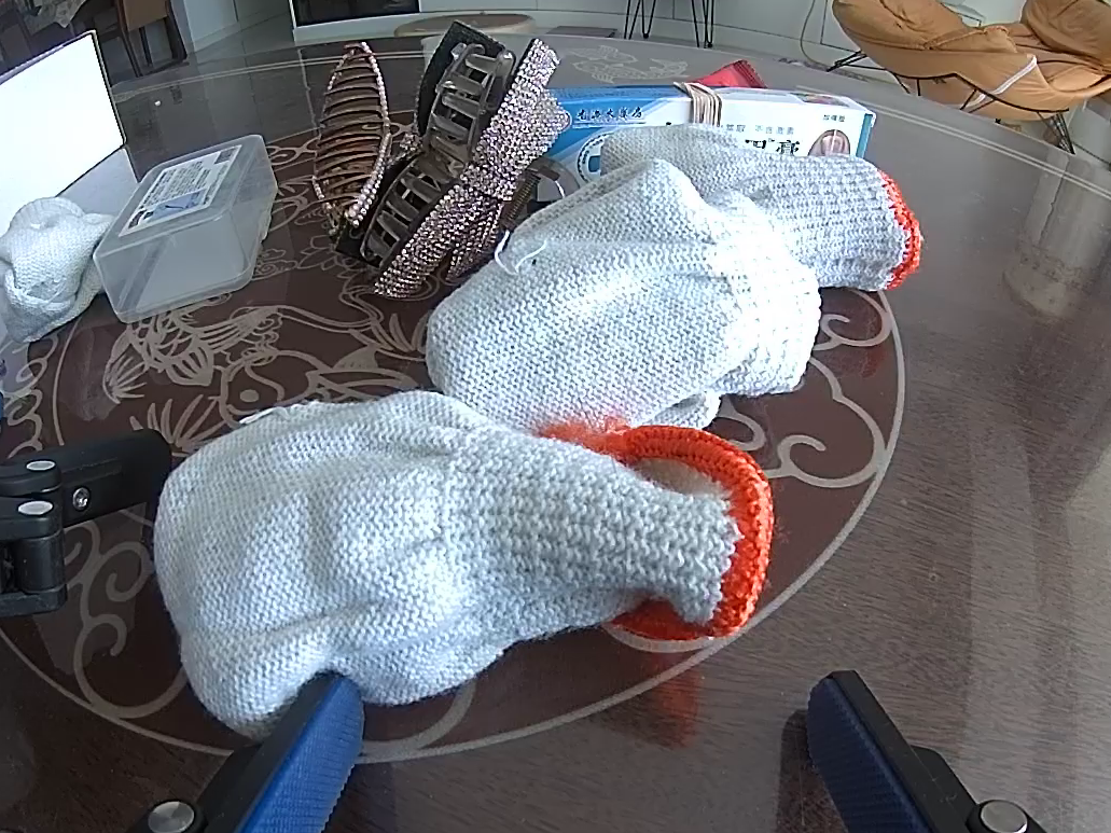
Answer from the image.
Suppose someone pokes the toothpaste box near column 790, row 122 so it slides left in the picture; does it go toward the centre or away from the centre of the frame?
toward the centre

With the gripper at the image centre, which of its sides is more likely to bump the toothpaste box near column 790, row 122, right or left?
right

